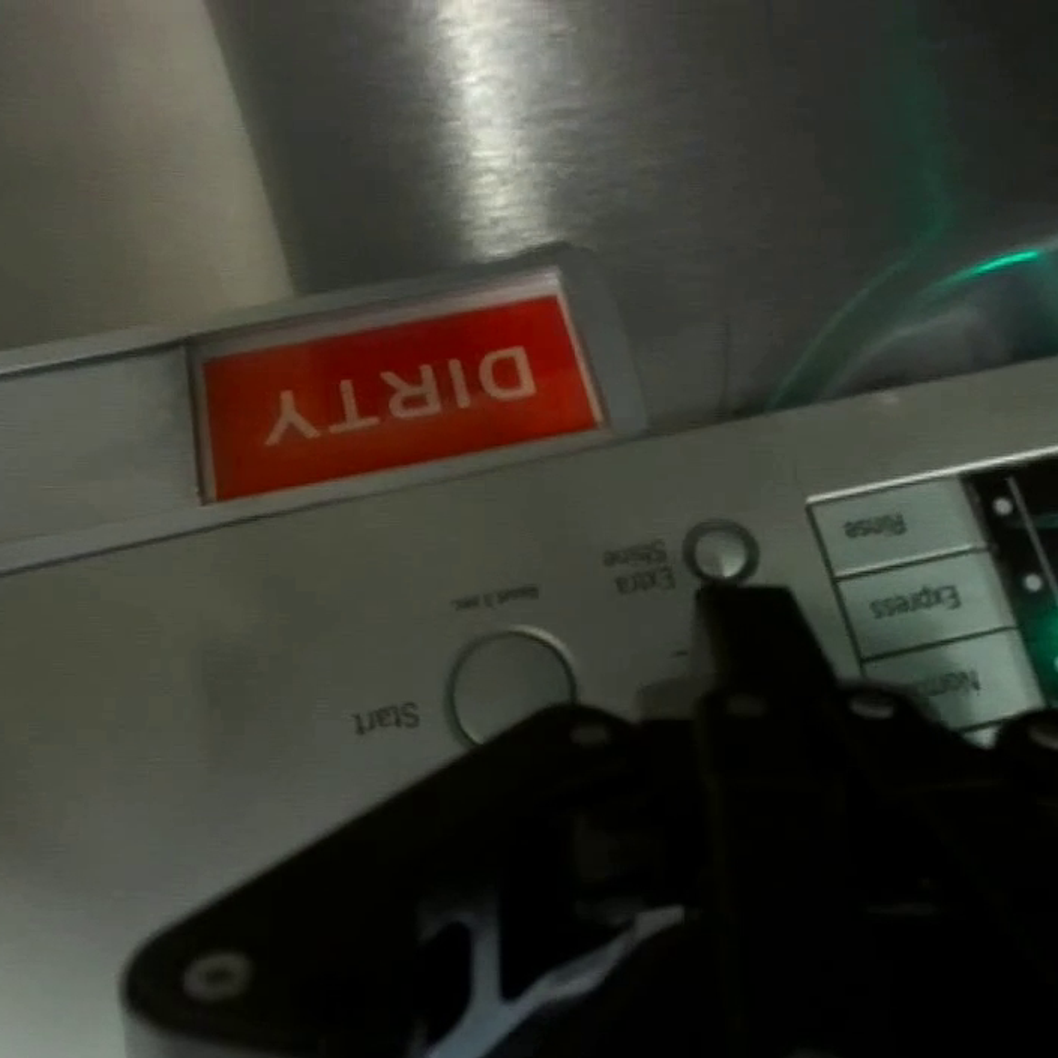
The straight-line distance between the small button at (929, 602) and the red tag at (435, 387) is 4.0 inches.
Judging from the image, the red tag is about 3.0 inches long.
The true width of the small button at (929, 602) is 0.5 inches.
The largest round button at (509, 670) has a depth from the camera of 7.4 inches.
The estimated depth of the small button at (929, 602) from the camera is 7.6 inches.
